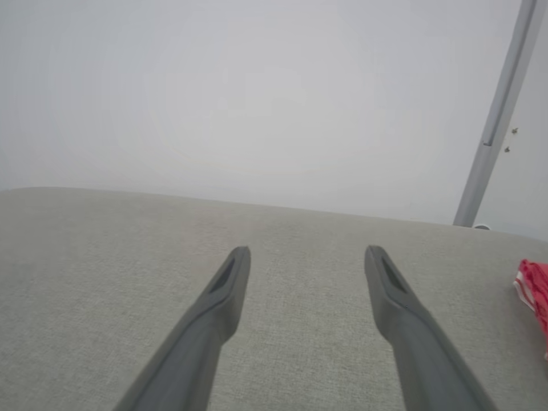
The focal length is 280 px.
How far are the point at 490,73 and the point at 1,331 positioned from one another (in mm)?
765

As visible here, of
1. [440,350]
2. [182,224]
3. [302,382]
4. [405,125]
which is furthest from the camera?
[405,125]

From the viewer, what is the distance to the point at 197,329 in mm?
73

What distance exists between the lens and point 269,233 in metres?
0.379

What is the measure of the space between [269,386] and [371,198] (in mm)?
512

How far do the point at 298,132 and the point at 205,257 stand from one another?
0.365 m

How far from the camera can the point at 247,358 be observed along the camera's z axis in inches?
8.83

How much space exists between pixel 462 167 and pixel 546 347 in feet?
1.420

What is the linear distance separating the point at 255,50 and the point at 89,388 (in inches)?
21.73

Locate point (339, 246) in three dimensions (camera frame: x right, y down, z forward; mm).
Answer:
(82, 52, 345)

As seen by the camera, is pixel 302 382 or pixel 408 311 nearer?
pixel 408 311

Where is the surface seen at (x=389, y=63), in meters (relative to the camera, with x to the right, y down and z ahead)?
(0.216, -0.266, 0.504)

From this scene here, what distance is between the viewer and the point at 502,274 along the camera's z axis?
29.7cm

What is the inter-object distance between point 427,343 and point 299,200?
0.615 m

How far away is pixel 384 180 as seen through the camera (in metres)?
0.611

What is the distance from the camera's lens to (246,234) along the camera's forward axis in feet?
1.241

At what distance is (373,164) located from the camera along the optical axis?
0.600 meters

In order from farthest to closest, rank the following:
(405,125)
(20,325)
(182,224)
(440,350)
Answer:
(405,125) → (182,224) → (20,325) → (440,350)

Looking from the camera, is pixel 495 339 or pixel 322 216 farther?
pixel 322 216

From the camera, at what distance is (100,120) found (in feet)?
2.220

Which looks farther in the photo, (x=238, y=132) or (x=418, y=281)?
(x=238, y=132)

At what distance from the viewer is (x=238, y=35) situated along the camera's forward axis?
0.535 metres

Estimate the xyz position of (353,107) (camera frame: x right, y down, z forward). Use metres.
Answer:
(0.161, -0.199, 0.554)
